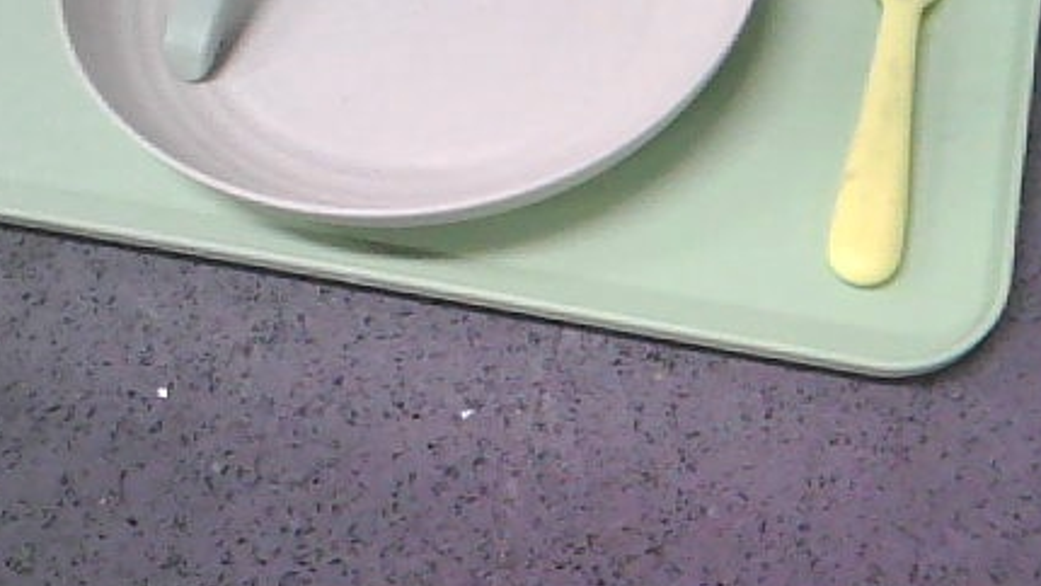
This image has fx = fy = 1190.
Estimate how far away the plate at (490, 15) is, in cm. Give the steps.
Physical span ≈ 20.4 cm
Opposite edges: (66, 33), (737, 33)
Span in the image = 737 - 66 = 671 px
Distance = focal length · physical span / span in the image = 1190 · 20.4 / 671 = 36.2 cm
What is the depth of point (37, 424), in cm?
34.4
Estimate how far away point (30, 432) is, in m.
0.343
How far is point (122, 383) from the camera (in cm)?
34.9
